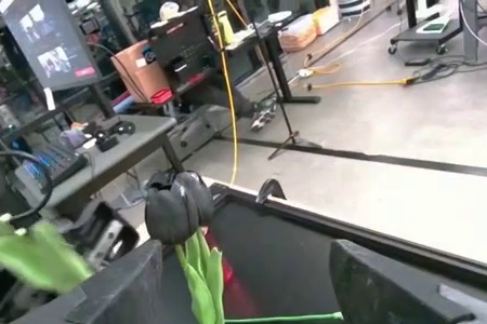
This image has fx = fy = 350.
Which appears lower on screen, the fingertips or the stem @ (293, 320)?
The stem @ (293, 320).
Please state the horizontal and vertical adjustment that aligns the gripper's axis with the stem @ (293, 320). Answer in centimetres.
right: 10, down: 30
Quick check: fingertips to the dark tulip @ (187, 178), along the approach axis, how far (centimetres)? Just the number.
15
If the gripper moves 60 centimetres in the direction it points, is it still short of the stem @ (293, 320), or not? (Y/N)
N.
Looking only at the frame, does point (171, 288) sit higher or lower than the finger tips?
Lower.
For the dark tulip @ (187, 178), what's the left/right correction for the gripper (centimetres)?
left: 3
